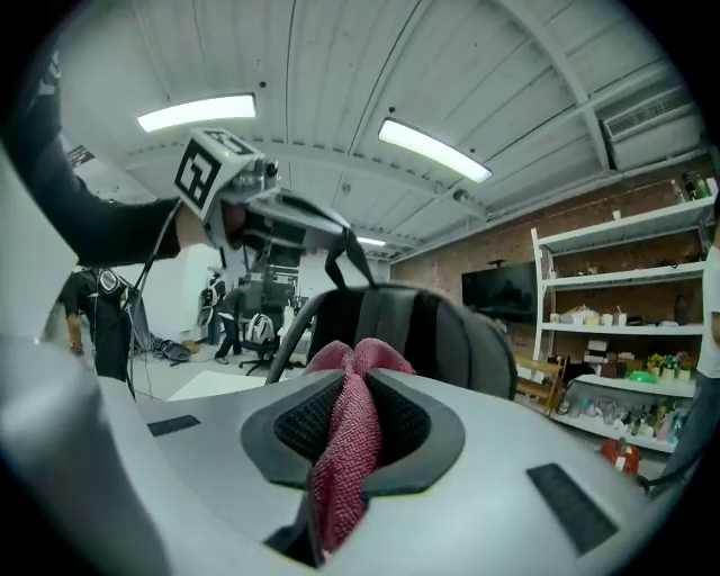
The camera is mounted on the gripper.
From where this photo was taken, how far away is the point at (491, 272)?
2.03 m
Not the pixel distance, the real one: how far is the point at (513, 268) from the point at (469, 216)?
1.52 m
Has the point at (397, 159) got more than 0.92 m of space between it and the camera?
yes
